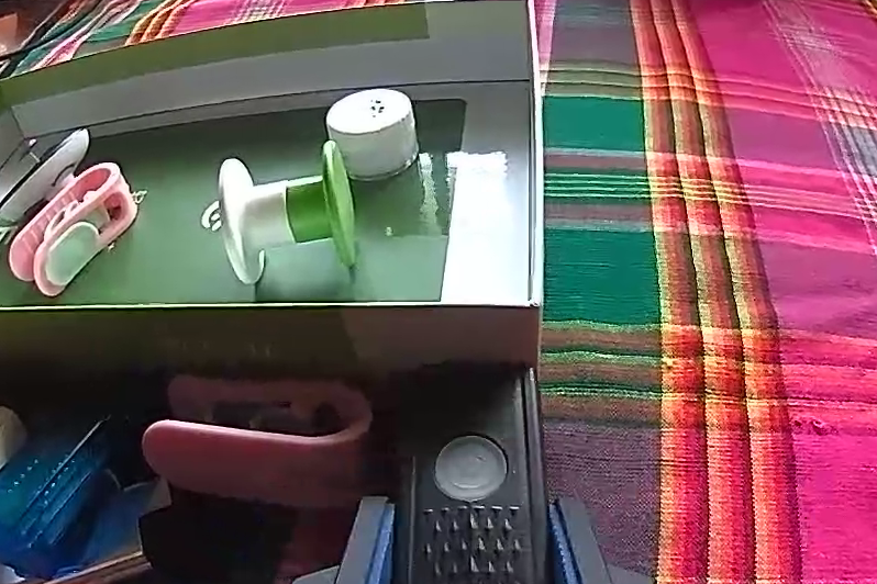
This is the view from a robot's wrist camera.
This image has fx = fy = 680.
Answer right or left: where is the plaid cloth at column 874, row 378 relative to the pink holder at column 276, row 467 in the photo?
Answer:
Right
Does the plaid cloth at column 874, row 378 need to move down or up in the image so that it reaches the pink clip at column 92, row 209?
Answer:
Up
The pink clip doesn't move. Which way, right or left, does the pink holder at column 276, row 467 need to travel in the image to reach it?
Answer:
Left
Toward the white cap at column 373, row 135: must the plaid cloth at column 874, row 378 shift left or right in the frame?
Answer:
Left
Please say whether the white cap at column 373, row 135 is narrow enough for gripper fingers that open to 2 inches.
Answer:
Yes
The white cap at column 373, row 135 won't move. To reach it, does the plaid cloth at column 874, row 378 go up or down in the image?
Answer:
Up
